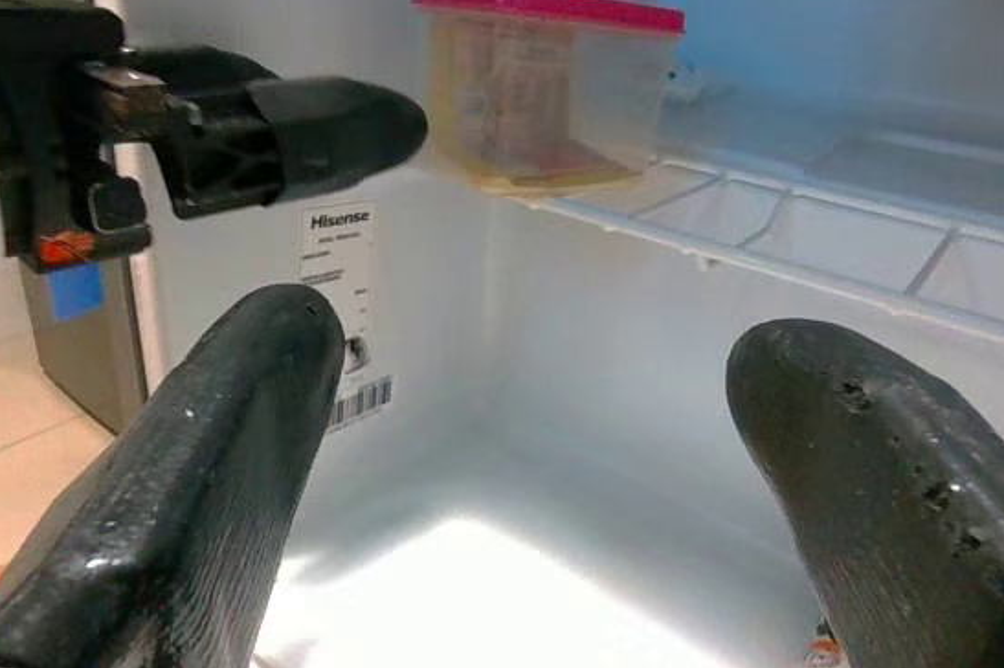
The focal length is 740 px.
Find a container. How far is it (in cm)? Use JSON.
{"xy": [544, 76], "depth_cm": 24.9}
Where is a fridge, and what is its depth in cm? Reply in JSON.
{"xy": [540, 538], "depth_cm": 36.1}
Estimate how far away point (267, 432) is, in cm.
7.5
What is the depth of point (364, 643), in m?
0.306
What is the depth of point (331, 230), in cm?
32.0
